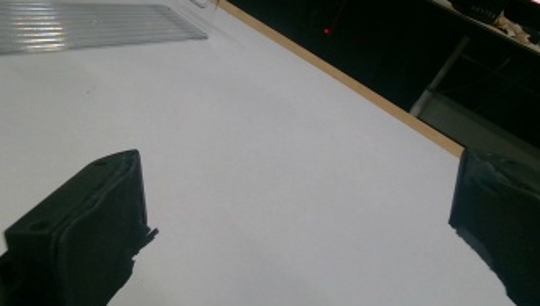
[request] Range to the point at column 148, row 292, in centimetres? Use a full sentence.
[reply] The estimated depth of the point at column 148, row 292 from the camera is 17.2 cm.
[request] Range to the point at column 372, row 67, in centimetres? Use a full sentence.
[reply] The estimated depth of the point at column 372, row 67 from the camera is 177.8 cm.
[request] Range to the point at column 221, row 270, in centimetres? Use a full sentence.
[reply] The estimated depth of the point at column 221, row 270 from the camera is 19.6 cm.
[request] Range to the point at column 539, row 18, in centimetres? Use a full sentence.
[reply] The estimated depth of the point at column 539, row 18 from the camera is 129.3 cm.
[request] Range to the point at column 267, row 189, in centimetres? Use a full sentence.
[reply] The estimated depth of the point at column 267, row 189 from the camera is 26.1 cm.
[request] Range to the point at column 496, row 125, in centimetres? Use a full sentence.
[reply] The estimated depth of the point at column 496, row 125 from the camera is 156.8 cm.
